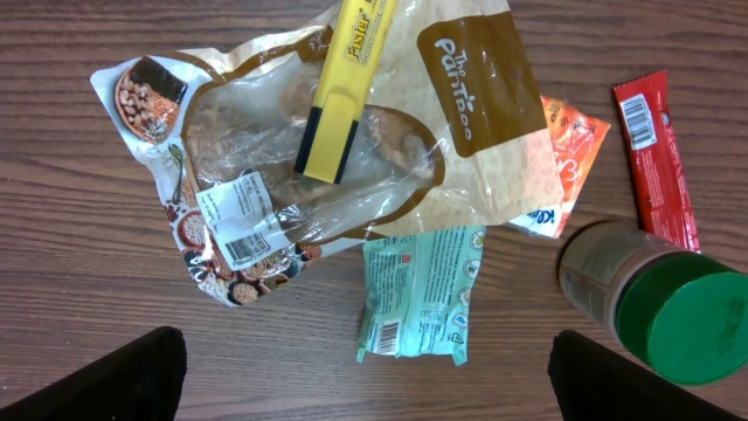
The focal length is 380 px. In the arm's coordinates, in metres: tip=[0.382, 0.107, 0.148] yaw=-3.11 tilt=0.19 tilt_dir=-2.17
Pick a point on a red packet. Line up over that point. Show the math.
Red packet: pixel (666, 211)
Spot straight below the gripper: (346, 212)
Gap right in the image ≈ 0.212 m
Gap up in the image ≈ -0.008 m
Image right, in the arm's axes = (cos(yaw), sin(yaw)) = (cos(-3.11), sin(-3.11)) = (-1.000, -0.032)
Image up, in the arm's axes = (-sin(yaw), cos(yaw)) = (0.032, -1.000)
Move = gap right × image right + gap up × image up = 0.212 × (-1.000, -0.032) + (-0.008) × (0.032, -1.000) = (-0.212, 0.001) m
Target = tip + move = (0.382, 0.107) + (-0.212, 0.001) = (0.170, 0.108) m
Length of the move = √((-0.212)² + 0.001²) = 0.212 m
Lined up before the move (within 0.02 m)? 0.212 ≥ 0.02, so no
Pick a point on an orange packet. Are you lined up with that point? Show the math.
Orange packet: pixel (577, 129)
Spot straight below the gripper: (346, 212)
Gap right in the image ≈ 0.134 m
Gap up in the image ≈ 0.046 m
Image right, in the arm's axes = (cos(yaw), sin(yaw)) = (cos(-3.11), sin(-3.11)) = (-1.000, -0.032)
Image up, in the arm's axes = (-sin(yaw), cos(yaw)) = (0.032, -1.000)
Move = gap right × image right + gap up × image up = 0.134 × (-1.000, -0.032) + 0.046 × (0.032, -1.000) = (-0.133, -0.050) m
Target = tip + move = (0.382, 0.107) + (-0.133, -0.050) = (0.249, 0.057) m
Length of the move = √((-0.133)² + (-0.050)²) = 0.142 m
Lined up (within 0.02 m)? 0.142 ≥ 0.02, so no
